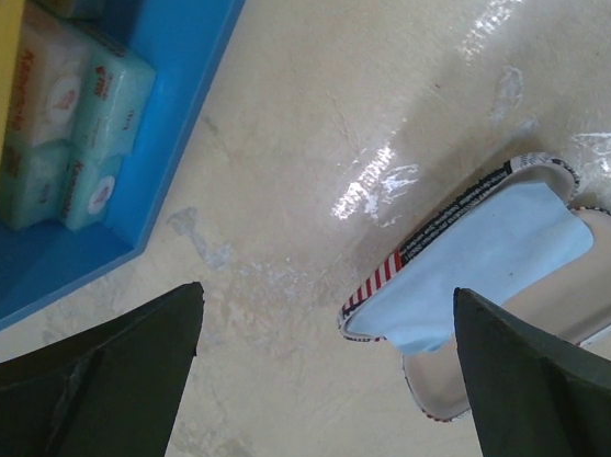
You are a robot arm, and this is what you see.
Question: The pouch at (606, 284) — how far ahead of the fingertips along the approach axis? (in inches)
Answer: 1.5 in

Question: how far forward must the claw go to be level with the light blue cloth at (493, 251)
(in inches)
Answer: 2.4 in

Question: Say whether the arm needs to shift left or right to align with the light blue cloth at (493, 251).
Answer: right

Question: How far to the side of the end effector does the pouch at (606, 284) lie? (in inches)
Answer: right: 5.4 in

